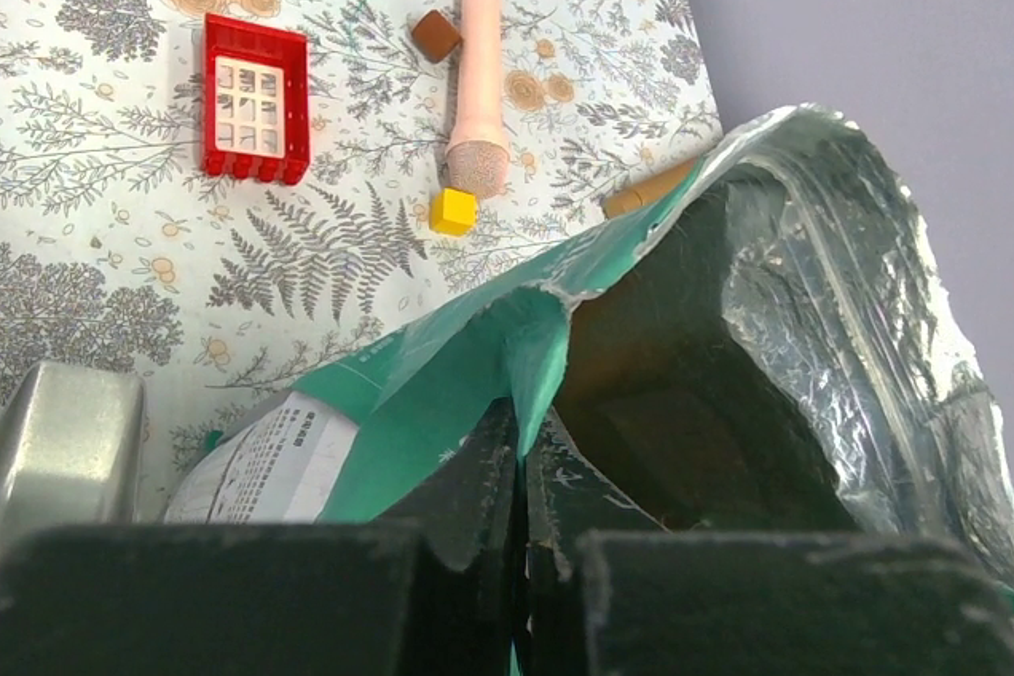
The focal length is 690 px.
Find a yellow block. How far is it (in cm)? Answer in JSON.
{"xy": [455, 204], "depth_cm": 50.9}
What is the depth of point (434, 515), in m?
0.084
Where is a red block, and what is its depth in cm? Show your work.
Location: (257, 125)
Edge pixels: (256, 177), (258, 25)
Apparent size = √((258 - 256)² + (177 - 25)²) = 152 px
Real size ≈ 10.3 cm
Depth = focal length × real size / apparent size = 690 × 10.3 / 152 = 46.8 cm
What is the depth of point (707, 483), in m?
0.206
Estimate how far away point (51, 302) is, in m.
0.385
